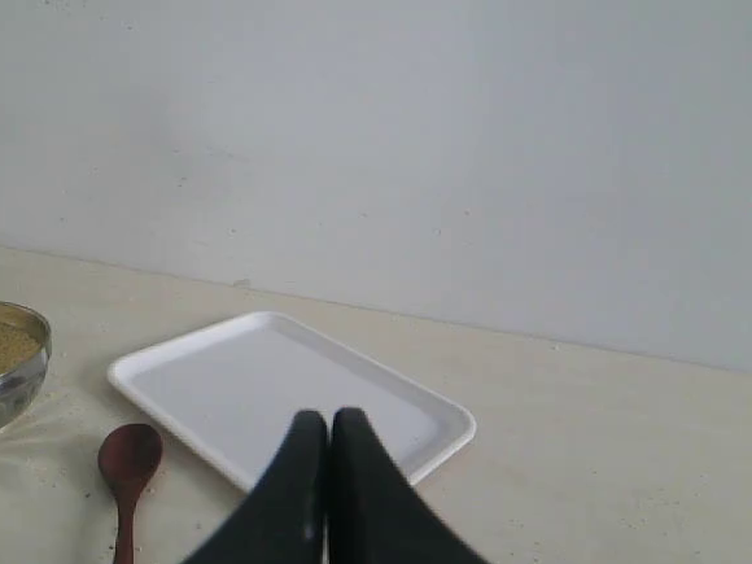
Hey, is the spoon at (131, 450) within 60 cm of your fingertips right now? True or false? True.
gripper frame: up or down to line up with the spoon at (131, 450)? Down.
